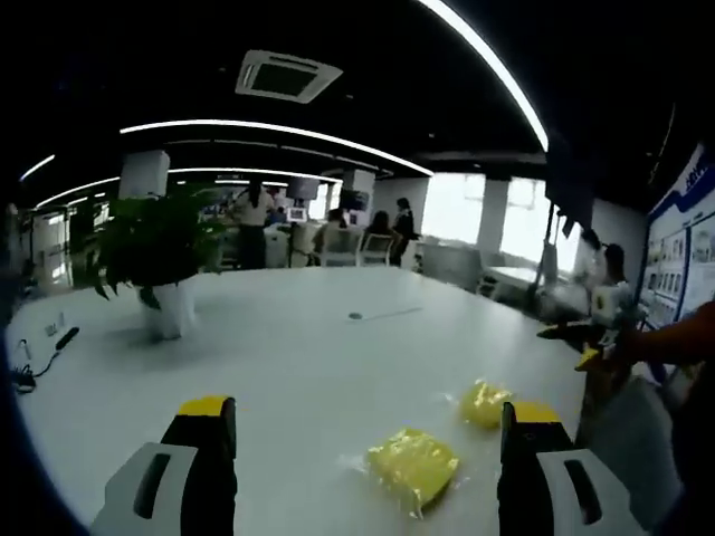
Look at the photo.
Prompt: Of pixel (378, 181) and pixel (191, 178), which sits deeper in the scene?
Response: Pixel (378, 181).

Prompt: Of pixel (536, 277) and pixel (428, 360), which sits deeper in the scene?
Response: Pixel (536, 277).

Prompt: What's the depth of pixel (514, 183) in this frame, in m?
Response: 3.77 m.

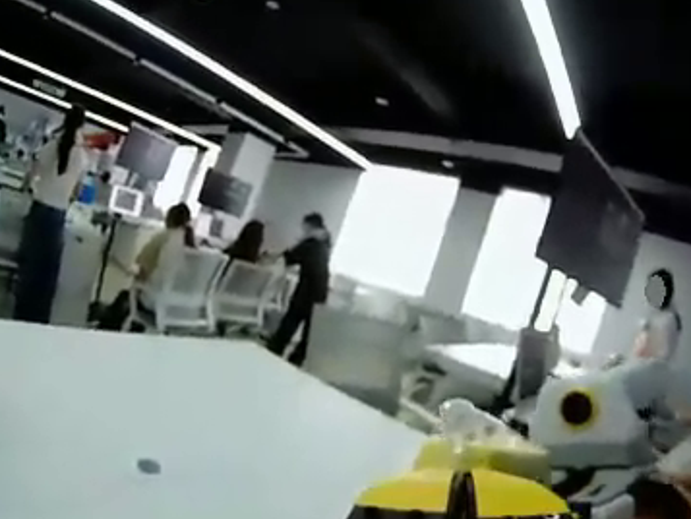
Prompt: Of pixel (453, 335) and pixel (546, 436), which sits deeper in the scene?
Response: Pixel (453, 335).

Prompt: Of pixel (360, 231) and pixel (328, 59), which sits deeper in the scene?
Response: Pixel (360, 231).

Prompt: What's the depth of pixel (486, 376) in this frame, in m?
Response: 2.13 m.

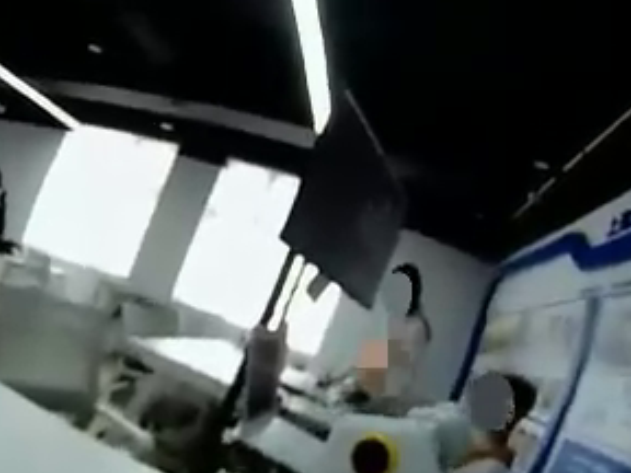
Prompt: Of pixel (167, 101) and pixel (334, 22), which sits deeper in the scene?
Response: Pixel (167, 101).

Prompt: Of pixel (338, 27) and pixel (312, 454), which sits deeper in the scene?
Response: Pixel (338, 27).

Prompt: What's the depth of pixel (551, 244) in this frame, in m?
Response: 3.25 m.

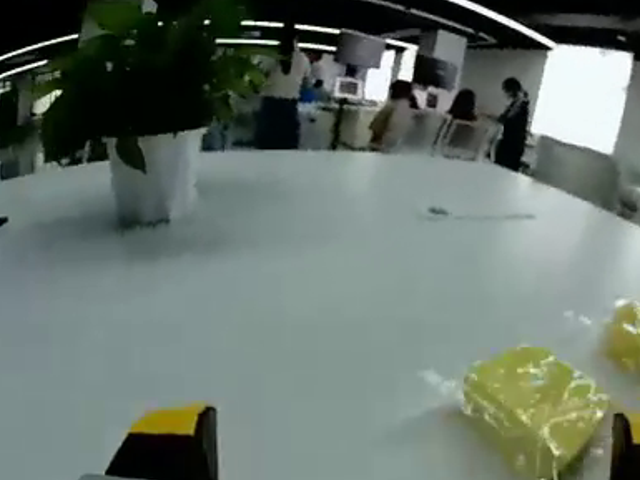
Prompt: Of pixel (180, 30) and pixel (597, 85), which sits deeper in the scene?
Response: Pixel (597, 85).

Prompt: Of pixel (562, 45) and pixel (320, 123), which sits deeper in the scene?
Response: Pixel (562, 45).

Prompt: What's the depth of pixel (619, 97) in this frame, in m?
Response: 3.15 m.

